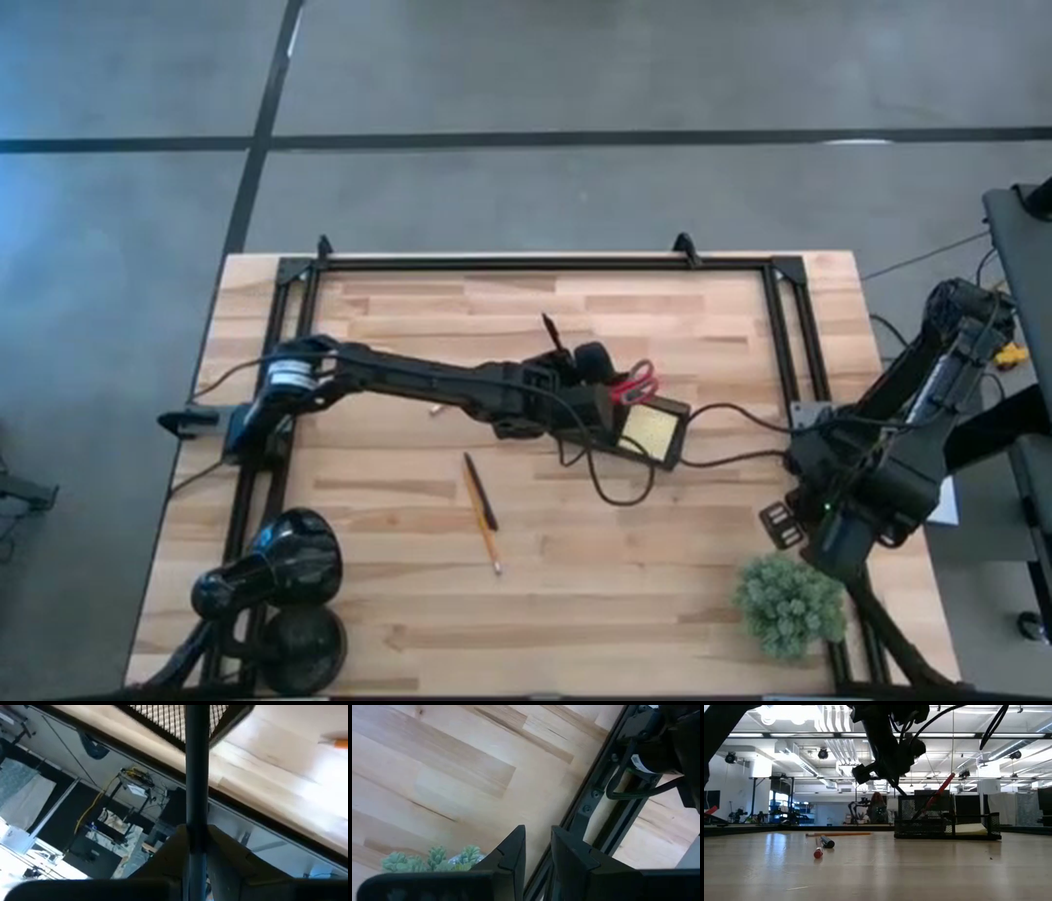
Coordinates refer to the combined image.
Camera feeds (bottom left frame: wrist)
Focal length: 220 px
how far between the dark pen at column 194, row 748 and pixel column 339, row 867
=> 1.3 ft
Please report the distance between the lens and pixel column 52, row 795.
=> 14.5 ft
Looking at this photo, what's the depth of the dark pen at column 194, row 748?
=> 0.3 ft
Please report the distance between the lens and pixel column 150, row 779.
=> 10.3 ft
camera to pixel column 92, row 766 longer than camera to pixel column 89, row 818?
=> Yep
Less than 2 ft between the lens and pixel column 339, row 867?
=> Yep
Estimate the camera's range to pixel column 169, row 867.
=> 0.2 ft
